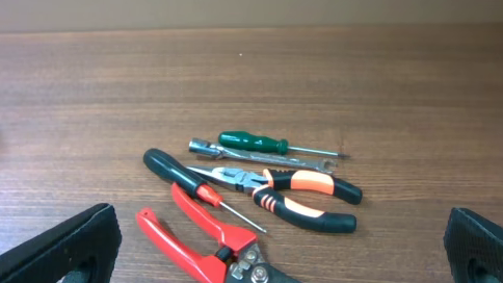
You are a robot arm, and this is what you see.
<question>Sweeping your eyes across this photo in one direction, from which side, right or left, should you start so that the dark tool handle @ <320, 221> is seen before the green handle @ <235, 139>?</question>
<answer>right</answer>
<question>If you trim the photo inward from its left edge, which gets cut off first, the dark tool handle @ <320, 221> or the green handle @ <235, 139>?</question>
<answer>the green handle</answer>
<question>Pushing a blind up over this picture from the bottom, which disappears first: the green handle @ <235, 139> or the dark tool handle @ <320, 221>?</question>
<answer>the dark tool handle</answer>
